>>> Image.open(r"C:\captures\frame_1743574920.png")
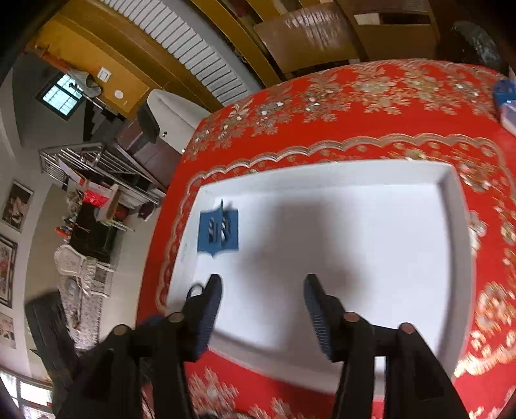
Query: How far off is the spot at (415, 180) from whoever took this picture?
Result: 15.9 centimeters
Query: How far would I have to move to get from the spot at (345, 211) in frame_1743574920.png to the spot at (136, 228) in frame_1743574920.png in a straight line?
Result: 271.0 centimeters
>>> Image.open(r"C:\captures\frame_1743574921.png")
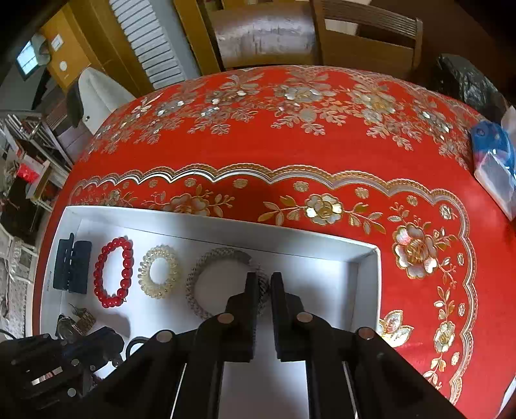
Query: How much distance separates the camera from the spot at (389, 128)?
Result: 17.3 centimeters
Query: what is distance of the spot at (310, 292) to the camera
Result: 12.4 centimeters
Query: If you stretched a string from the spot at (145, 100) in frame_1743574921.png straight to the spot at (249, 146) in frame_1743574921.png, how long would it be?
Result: 32.2 centimeters
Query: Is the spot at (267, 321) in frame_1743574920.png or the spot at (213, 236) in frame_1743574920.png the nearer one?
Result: The spot at (267, 321) in frame_1743574920.png
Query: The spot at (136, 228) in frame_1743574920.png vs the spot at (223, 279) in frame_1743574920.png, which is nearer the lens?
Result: The spot at (223, 279) in frame_1743574920.png
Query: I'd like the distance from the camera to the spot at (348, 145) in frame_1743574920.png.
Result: 22.7 centimeters
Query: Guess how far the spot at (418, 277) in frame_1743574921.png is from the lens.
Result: 11.4 centimeters
